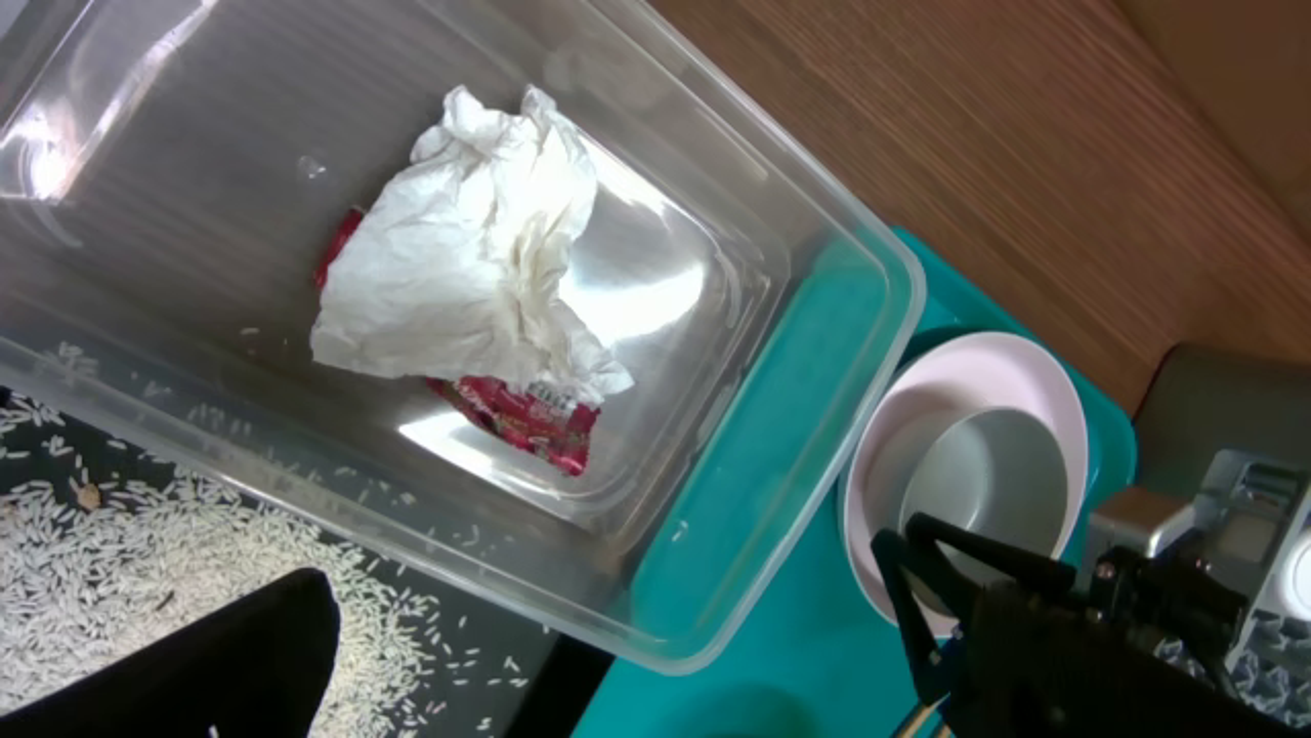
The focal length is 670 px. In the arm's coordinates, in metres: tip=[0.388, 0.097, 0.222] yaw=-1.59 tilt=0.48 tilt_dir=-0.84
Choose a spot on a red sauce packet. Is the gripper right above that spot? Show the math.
Red sauce packet: at (535, 419)
Where the gripper would land: (488, 392)
Offset right in the image ≈ 0.019 m
Offset up in the image ≈ -0.013 m
Image right, in the arm's axes = (cos(yaw), sin(yaw)) = (cos(-1.59), sin(-1.59)) = (-0.019, -1.000)
Image up, in the arm's axes = (-sin(yaw), cos(yaw)) = (1.000, -0.019)
Move = offset right × image right + offset up × image up = 0.019 × (-0.019, -1.000) + (-0.013) × (1.000, -0.019) = (-0.013, -0.019) m
Target = tip + move = (0.388, 0.097) + (-0.013, -0.019) = (0.375, 0.078) m
Distance to move = √((-0.013)² + (-0.019)²) = 0.023 m
Lined up (within 0.02 m)? 0.023 ≥ 0.02, so no
